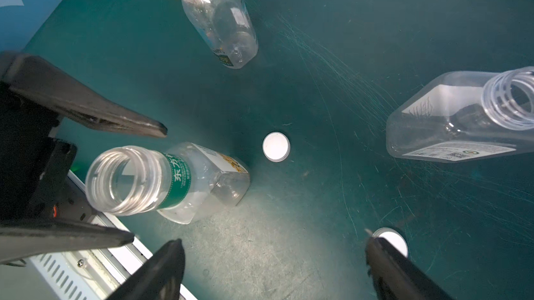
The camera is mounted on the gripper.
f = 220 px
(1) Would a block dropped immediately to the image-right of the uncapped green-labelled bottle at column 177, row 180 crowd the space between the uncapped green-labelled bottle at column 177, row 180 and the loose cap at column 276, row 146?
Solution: Yes
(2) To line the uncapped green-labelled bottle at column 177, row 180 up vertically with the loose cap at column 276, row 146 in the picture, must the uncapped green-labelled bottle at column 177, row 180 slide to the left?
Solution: No
